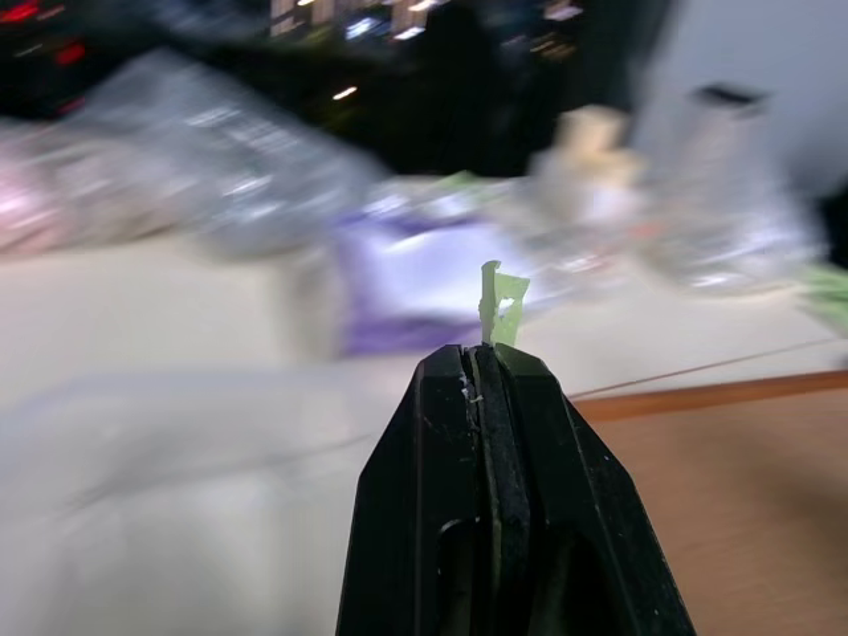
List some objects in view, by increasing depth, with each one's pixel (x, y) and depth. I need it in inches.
purple plastic package: [369, 326]; 12.2 in
clear plastic bag: [62, 184]; 14.6 in

